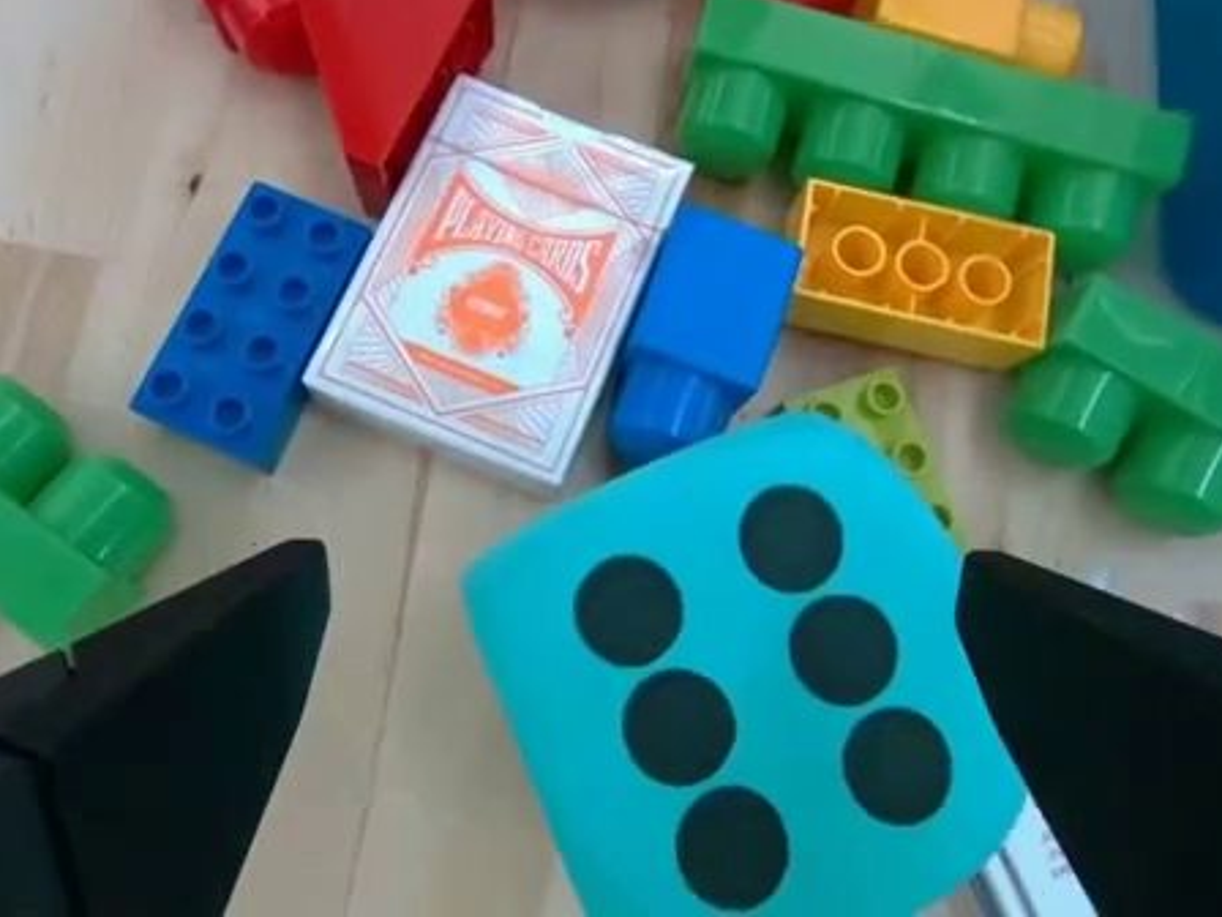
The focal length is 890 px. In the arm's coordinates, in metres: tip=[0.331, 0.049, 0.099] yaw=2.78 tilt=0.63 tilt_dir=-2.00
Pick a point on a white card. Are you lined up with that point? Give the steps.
White card: pixel (500, 271)
Going straight down, the gripper lands at: (620, 603)
Gap right in the picture: about -0.021 m
Gap up in the picture: about 0.084 m
Picture right, in the arm's axes = (cos(yaw), sin(yaw)) = (cos(2.78), sin(2.78)) = (-0.935, 0.354)
Picture up, in the arm's axes = (-sin(yaw), cos(yaw)) = (-0.354, -0.935)
Move = gap right * picture right + gap up * picture up = -0.021 * (-0.935, 0.354) + 0.084 * (-0.354, -0.935) = (-0.010, -0.086) m
Goal = tip + move = (0.331, 0.049) + (-0.010, -0.086) = (0.321, -0.037) m
Distance to move = sqrt((-0.010)^2 + (-0.086)^2) = 0.087 m
Lined up (within 0.02 m)? 0.087 >= 0.02, so no
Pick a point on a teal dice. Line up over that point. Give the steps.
Teal dice: pixel (743, 661)
Going straight down, the gripper lands at: (620, 603)
Gap right in the picture: about 0.019 m
Gap up in the picture: about -0.009 m
Picture right, in the arm's axes = (cos(yaw), sin(yaw)) = (cos(2.78), sin(2.78)) = (-0.935, 0.354)
Picture up, in the arm's axes = (-sin(yaw), cos(yaw)) = (-0.354, -0.935)
Move = gap right * picture right + gap up * picture up = 0.019 * (-0.935, 0.354) + (-0.009) * (-0.354, -0.935) = (-0.015, 0.015) m
Goal = tip + move = (0.331, 0.049) + (-0.015, 0.015) = (0.316, 0.064) m
Distance to move = sqrt((-0.015)^2 + 0.015^2) = 0.021 m
Lined up before the move (within 0.02 m)? 0.021 >= 0.02, so no
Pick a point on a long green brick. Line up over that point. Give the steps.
Long green brick: pixel (931, 129)
Going straight down, the gripper lands at: (620, 603)
Gap right in the picture: about 0.088 m
Gap up in the picture: about 0.123 m
Picture right, in the arm's axes = (cos(yaw), sin(yaw)) = (cos(2.78), sin(2.78)) = (-0.935, 0.354)
Picture up, in the arm's axes = (-sin(yaw), cos(yaw)) = (-0.354, -0.935)
Move = gap right * picture right + gap up * picture up = 0.088 * (-0.935, 0.354) + 0.123 * (-0.354, -0.935) = (-0.126, -0.084) m
Goal = tip + move = (0.331, 0.049) + (-0.126, -0.084) = (0.205, -0.035) m
Distance to move = sqrt((-0.126)^2 + (-0.084)^2) = 0.151 m
Lined up before the move (within 0.02 m)? 0.151 >= 0.02, so no
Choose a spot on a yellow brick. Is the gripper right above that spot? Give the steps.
Yellow brick: pixel (926, 268)
Going straight down, the gripper lands at: (620, 603)
Gap right in the picture: about 0.086 m
Gap up in the picture: about 0.087 m
Picture right, in the arm's axes = (cos(yaw), sin(yaw)) = (cos(2.78), sin(2.78)) = (-0.935, 0.354)
Picture up, in the arm's axes = (-sin(yaw), cos(yaw)) = (-0.354, -0.935)
Move = gap right * picture right + gap up * picture up = 0.086 * (-0.935, 0.354) + 0.087 * (-0.354, -0.935) = (-0.111, -0.051) m
Goal = tip + move = (0.331, 0.049) + (-0.111, -0.051) = (0.220, -0.002) m
Distance to move = sqrt((-0.111)^2 + (-0.051)^2) = 0.122 m
Lined up (within 0.02 m)? 0.122 >= 0.02, so no
